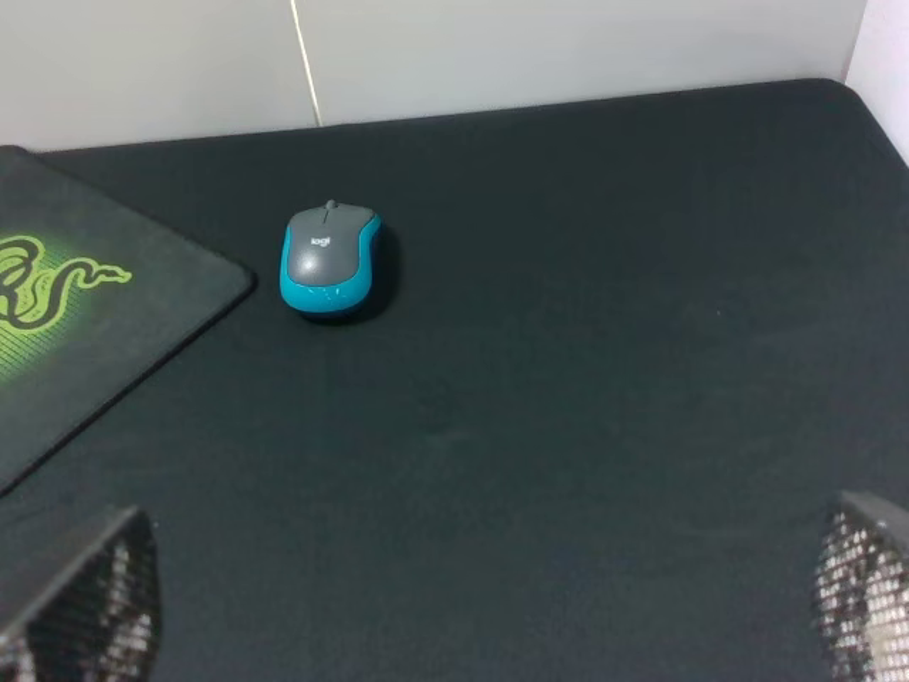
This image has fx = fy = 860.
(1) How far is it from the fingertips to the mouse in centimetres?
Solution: I estimate 39.9 centimeters.
